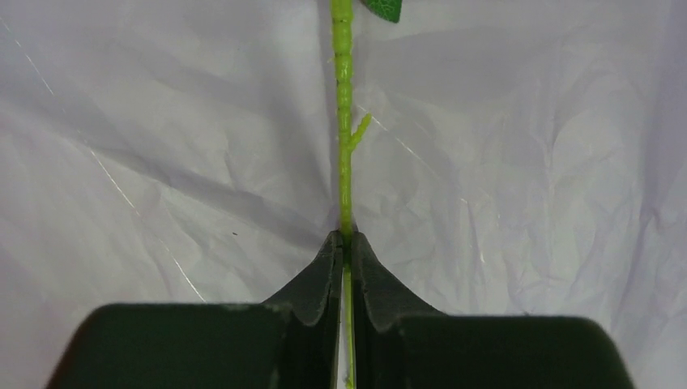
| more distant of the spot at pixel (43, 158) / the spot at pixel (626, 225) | The spot at pixel (626, 225). |
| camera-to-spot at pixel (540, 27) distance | 13.5 cm. |
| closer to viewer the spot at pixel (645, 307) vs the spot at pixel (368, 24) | The spot at pixel (368, 24). |
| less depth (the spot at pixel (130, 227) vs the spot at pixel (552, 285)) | The spot at pixel (130, 227). |
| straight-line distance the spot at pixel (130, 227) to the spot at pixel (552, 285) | 19.0 cm. |
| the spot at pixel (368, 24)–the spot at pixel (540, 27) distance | 6.8 cm. |
